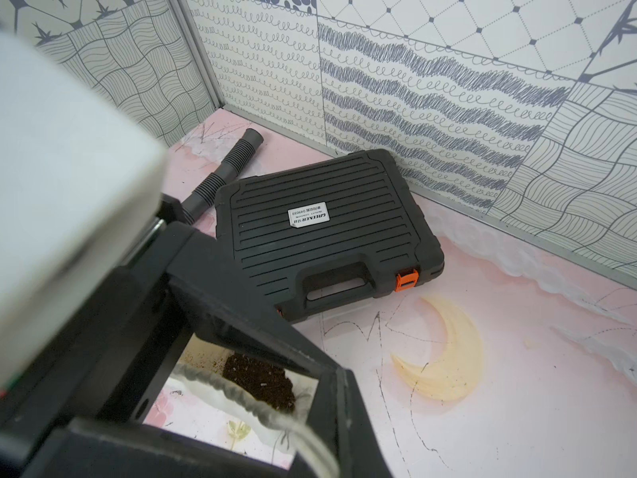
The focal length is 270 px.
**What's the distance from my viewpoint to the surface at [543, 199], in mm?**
459 mm.

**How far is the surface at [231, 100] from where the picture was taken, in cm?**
81.9 cm.

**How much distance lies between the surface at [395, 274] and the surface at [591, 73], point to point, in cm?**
34.8 cm.

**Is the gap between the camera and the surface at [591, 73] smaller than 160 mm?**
No.

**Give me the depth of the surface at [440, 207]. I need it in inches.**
22.0 in.

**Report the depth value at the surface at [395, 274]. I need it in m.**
0.421 m.

